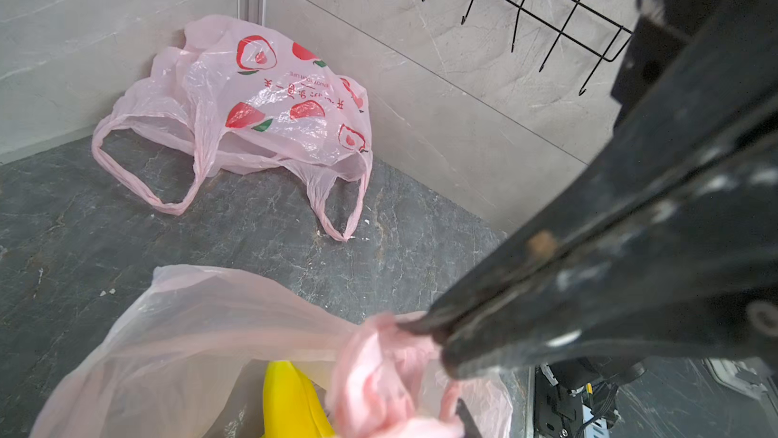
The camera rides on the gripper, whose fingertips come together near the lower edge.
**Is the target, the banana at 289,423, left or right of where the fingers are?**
Left.

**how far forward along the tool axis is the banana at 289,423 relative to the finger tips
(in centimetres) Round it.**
About 9 centimetres.

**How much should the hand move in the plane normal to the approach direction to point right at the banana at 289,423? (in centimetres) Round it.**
9 centimetres left, then 13 centimetres down.

